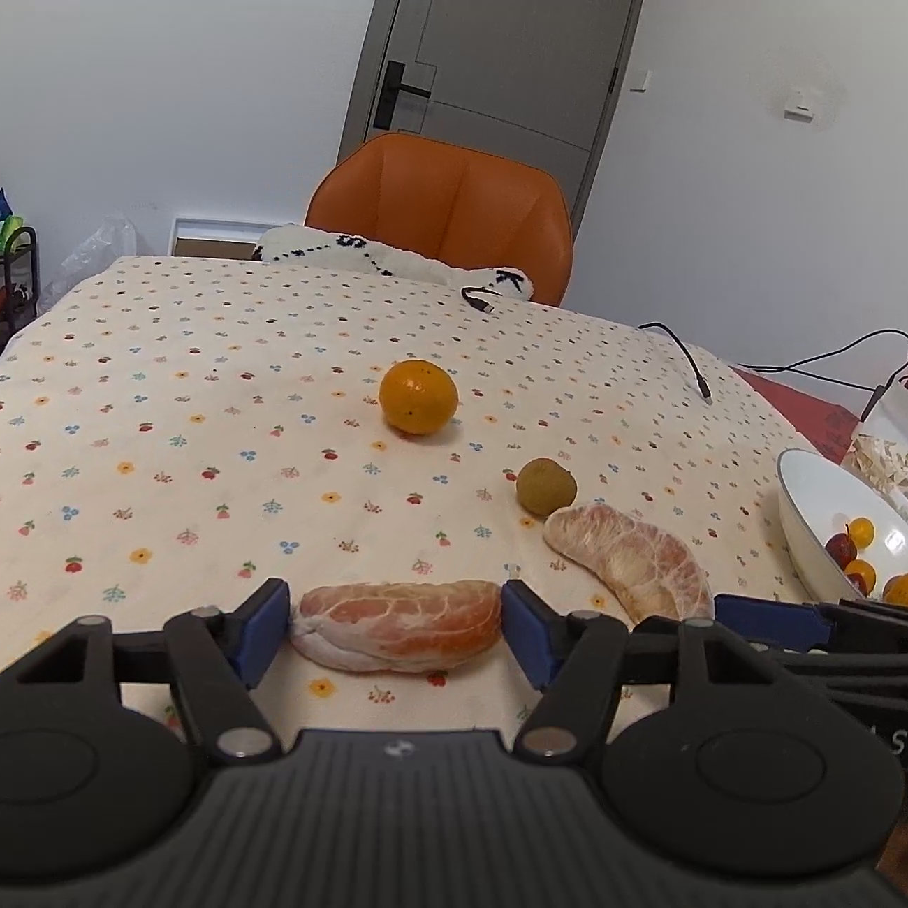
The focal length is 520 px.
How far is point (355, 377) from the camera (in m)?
0.304
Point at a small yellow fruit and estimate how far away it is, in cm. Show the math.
Location: (545, 487)
Endpoints: (524, 508), (563, 468)
Apparent size = √((563 - 524)² + (508 - 468)²) = 56 px
Actual size ≈ 2.5 cm
Depth = focal length × actual size / apparent size = 520 × 2.5 / 56 = 23.2 cm
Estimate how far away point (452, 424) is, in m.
0.285
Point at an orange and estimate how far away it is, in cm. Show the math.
Location: (417, 392)
Endpoints: (381, 385), (455, 410)
Apparent size = √((455 - 381)² + (410 - 385)²) = 78 px
Actual size ≈ 3.9 cm
Depth = focal length × actual size / apparent size = 520 × 3.9 / 78 = 26.0 cm
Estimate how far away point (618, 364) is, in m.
0.445
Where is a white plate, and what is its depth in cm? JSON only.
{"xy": [821, 496], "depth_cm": 29.3}
